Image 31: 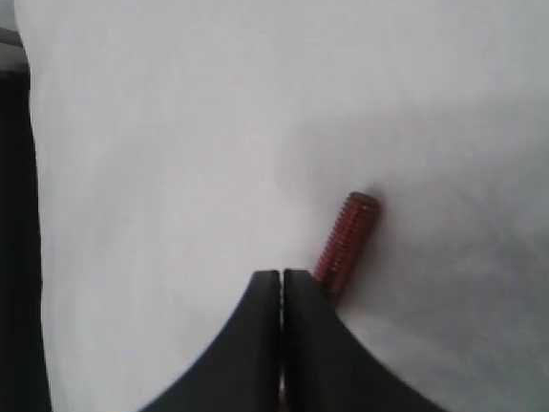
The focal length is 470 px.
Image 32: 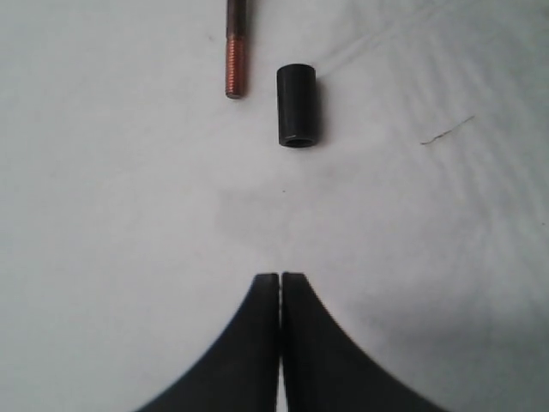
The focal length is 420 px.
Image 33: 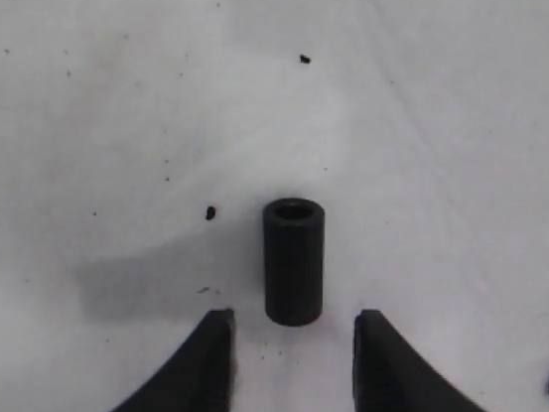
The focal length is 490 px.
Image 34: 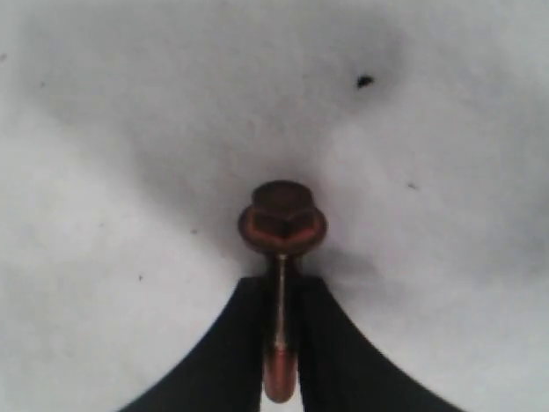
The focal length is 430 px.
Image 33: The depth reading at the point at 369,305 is 7.0 inches.
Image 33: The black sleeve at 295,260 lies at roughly 5.7 inches from the camera.
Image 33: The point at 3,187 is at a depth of 5.0 inches.
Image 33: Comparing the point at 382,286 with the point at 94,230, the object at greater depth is the point at 382,286.
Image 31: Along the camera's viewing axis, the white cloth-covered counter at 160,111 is 8.9 inches out.
